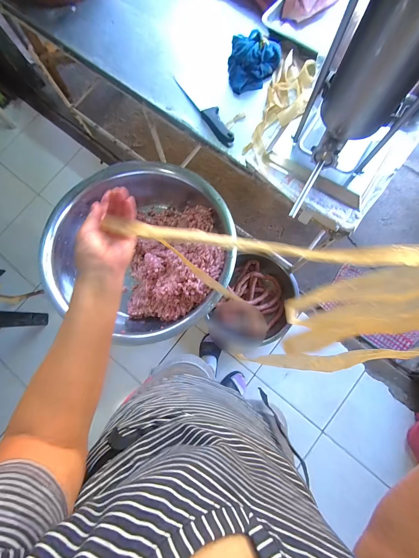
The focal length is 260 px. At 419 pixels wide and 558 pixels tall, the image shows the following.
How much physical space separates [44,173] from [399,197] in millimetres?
2143

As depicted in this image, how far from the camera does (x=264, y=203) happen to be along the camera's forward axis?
1.436 meters

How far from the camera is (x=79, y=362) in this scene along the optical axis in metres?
0.324

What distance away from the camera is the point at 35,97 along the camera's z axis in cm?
160.6

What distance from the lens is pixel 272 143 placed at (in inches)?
28.49

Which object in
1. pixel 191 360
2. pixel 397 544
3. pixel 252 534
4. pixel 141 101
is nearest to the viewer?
pixel 252 534

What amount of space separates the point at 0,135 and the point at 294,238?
1.873 metres

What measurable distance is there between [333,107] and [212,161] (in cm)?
103.2

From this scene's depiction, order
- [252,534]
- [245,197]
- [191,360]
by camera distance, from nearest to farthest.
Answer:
[252,534], [191,360], [245,197]

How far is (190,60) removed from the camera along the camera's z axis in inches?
32.44

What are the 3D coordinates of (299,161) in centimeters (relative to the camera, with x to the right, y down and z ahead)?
(26.0, -33.9, 73.4)

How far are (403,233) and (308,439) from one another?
1.202m

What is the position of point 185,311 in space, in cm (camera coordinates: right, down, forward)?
(-7.7, 10.6, 82.3)

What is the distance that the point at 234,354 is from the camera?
49.66 inches

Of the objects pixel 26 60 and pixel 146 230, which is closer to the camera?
pixel 146 230

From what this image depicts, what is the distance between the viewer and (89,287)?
1.130 ft

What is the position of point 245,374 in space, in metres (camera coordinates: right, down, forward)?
(0.176, 0.463, 1.241)

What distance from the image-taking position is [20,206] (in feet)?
5.236

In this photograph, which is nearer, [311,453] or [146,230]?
[146,230]

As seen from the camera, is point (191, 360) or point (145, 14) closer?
point (191, 360)

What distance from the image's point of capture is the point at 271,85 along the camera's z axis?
76.1 cm

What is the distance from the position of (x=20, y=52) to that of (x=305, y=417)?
8.284 feet

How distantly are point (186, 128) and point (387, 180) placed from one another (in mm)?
593
